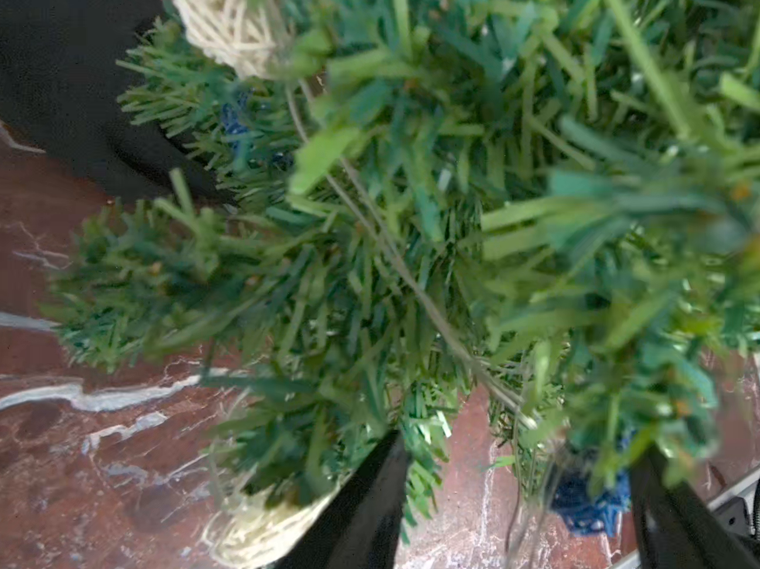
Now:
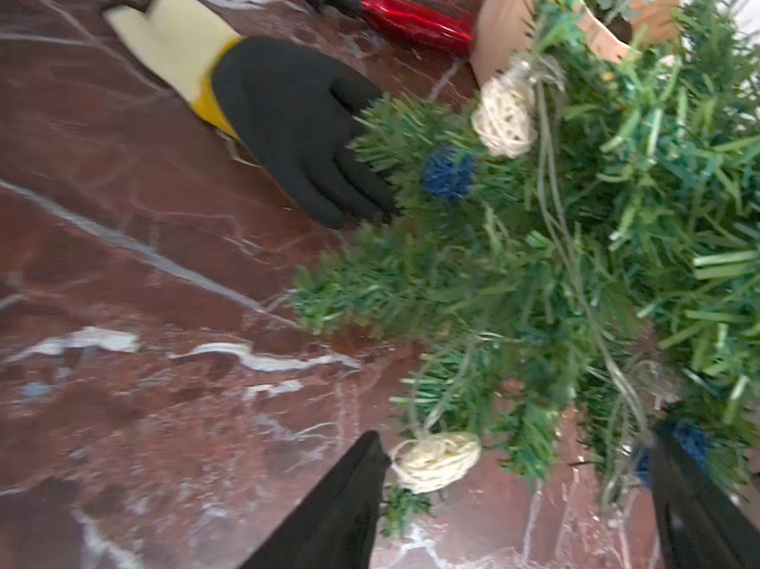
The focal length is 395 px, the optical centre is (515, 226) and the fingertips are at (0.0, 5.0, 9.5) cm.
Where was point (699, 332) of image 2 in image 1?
[529, 347]
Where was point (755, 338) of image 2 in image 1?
[615, 357]
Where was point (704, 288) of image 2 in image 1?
[528, 262]
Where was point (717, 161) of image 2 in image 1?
[547, 21]
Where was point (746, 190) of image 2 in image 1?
[605, 72]
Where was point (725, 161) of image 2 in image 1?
[561, 20]
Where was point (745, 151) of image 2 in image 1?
out of view
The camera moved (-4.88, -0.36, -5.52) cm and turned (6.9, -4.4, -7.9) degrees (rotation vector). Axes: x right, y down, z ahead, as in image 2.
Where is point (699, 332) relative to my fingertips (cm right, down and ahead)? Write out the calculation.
In image 1: (529, 347)
Lens distortion: small
Corrected for the turn = (529, 347) rotated by (-6.9, 4.4, 7.9) degrees = (540, 405)
Parallax in x = 540 - 699 = -159 px
Pixels from centre = 540 - 515 = 25 px
Depth = (focal length * move right - pixels from centre * move ahead) / parallax = (395 * (-4.88) - 25 * (-5.52)) / (-159) = (-1927.6 - (-138)) / (-159) = -1789.6 / (-159) = 11.3 cm
Right of the camera ≈ 5.3 cm
Down from the camera ≈ 2.8 cm
Offset = (right, down, depth) - fingertips = (5.3, 2.8, 11.3) - (0.0, 5.0, 9.5) = (5.3, -2.2, 1.8) cm
Between the fingers? no
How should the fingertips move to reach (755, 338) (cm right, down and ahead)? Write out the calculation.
In image 1: (615, 357)
Lens distortion: small
Corrected for the turn = (615, 357) rotated by (-6.9, 4.4, 7.9) degrees = (630, 432)
Parallax in x = 630 - 755 = -125 px
Pixels from centre = 630 - 515 = 115 px
Depth = (focal length * move right - pixels from centre * move ahead) / parallax = (395 * (-4.88) - 115 * (-5.52)) / (-125) = (-1927.6 - (-634.8)) / (-125) = -1292.8 / (-125) = 10.3 cm
Right of the camera = (x - centre x) * depth / focal length = (755 - 515) * 10.3 / 395 = 6.3 cm
Down from the camera = (y - centre y) * depth / focal length = (338 - 226) * 10.3 / 395 = 2.9 cm
Offset = (right, down, depth) - fingertips = (6.3, 2.9, 10.3) - (0.0, 5.0, 9.5) = (6.3, -2.1, 0.8) cm
Between the fingers? no
